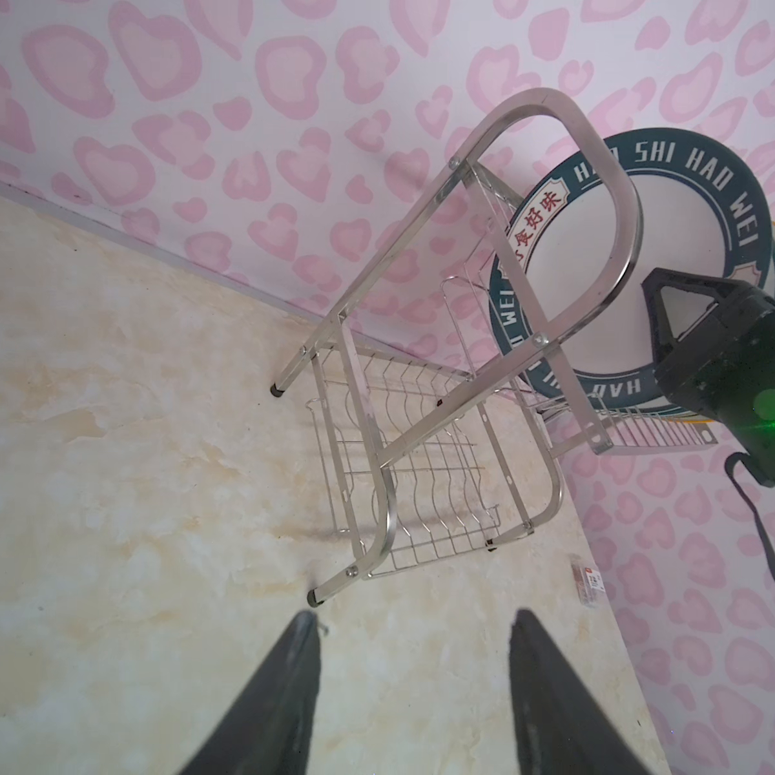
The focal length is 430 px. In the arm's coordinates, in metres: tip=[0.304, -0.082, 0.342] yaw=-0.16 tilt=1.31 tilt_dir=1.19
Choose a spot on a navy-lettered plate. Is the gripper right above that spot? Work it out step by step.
Navy-lettered plate: pixel (682, 221)
Going straight down, the gripper lands at: (73, 770)
Offset right in the picture ~ 0.179 m
Offset up in the picture ~ 0.265 m
Picture right, in the arm's axes = (cos(yaw), sin(yaw)) = (cos(-0.16), sin(-0.16)) = (0.987, -0.159)
Picture up, in the arm's axes = (-sin(yaw), cos(yaw)) = (0.159, 0.987)
Move = offset right * picture right + offset up * picture up = 0.179 * (0.987, -0.159) + 0.265 * (0.159, 0.987) = (0.219, 0.233) m
Goal = tip + move = (0.304, -0.082) + (0.219, 0.233) = (0.523, 0.151) m
Distance to move = sqrt(0.219**2 + 0.233**2) = 0.320 m
Lined up (within 0.02 m)? 0.320 >= 0.02, so no
